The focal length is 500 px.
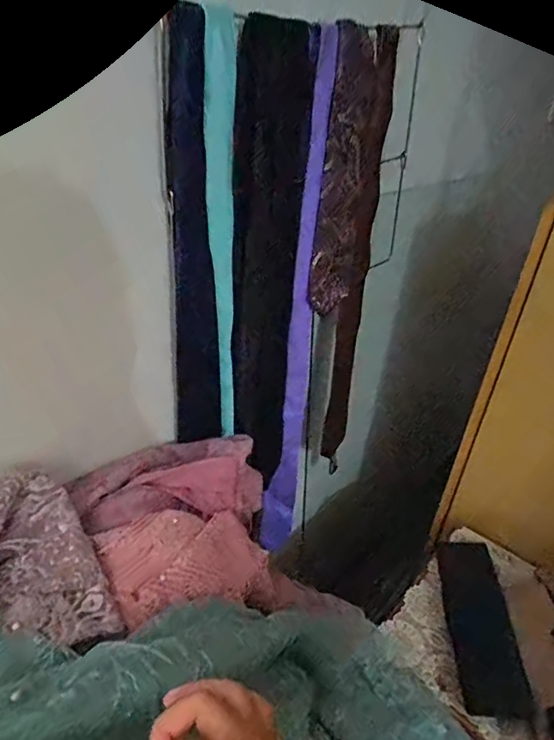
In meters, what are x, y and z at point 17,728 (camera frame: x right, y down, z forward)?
(-0.153, 0.211, 0.296)

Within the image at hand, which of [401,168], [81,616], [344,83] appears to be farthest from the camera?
[401,168]

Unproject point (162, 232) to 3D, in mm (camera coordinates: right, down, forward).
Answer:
(-118, -142, 518)

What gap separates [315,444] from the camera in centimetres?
91.3

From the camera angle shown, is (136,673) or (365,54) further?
(365,54)

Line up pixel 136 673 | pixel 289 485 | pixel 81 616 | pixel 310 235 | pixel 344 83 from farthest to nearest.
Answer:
pixel 289 485
pixel 310 235
pixel 344 83
pixel 81 616
pixel 136 673

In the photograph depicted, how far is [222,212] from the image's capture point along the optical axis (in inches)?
21.33

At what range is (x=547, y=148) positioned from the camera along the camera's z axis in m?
0.572

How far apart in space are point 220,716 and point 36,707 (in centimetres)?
12.3

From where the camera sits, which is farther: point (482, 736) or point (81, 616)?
point (482, 736)

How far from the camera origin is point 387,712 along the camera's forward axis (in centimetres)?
51.8

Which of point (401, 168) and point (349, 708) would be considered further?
point (401, 168)

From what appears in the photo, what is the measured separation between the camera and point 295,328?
2.383 ft

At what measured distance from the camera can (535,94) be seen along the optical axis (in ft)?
1.855

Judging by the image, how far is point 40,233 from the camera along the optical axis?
508mm

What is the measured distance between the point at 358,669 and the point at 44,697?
35.2cm

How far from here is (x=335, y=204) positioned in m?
0.657

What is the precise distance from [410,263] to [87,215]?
1.943ft

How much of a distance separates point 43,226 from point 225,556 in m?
0.385

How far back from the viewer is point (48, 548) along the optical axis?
45.4 centimetres

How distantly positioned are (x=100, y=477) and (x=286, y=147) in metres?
0.436

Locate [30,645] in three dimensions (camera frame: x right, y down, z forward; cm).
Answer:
(-18.7, 20.8, 38.0)

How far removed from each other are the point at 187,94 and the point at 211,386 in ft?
1.061
